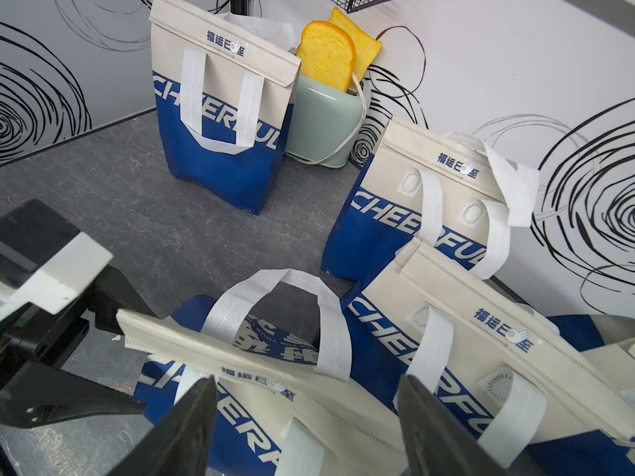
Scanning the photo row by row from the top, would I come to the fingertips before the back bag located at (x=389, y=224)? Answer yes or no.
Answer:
No.
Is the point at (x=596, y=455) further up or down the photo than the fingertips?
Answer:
The point at (x=596, y=455) is further down in the photo.
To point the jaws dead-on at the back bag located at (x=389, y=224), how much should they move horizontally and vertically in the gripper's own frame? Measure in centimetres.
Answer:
To center the back bag located at (x=389, y=224) on the tool axis, the gripper moves 11.0 centimetres to the right and 6.3 centimetres down.
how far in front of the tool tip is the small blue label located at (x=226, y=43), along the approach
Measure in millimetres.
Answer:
Estimated 348 millimetres.
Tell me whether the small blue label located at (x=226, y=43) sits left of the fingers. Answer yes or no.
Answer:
Yes.
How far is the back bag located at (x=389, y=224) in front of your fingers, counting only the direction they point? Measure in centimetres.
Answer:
27.7 centimetres forward.
